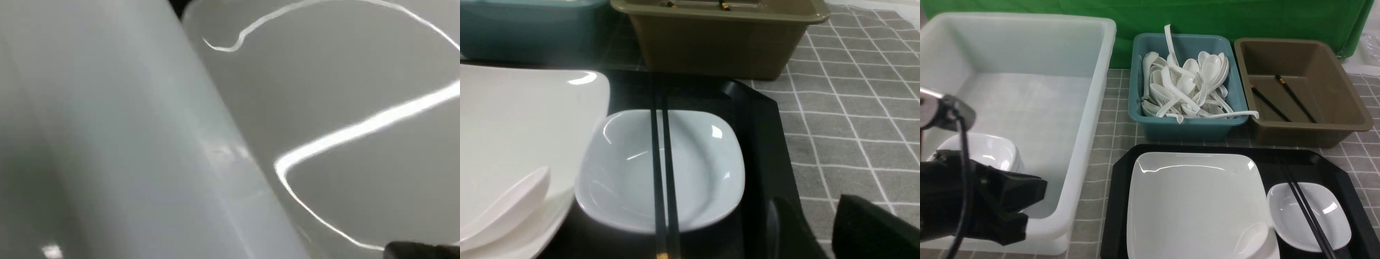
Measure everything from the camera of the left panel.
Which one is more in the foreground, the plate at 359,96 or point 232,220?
point 232,220
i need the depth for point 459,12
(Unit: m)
0.488
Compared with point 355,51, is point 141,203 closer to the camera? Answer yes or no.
yes
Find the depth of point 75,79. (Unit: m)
0.296
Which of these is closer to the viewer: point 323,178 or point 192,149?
point 192,149
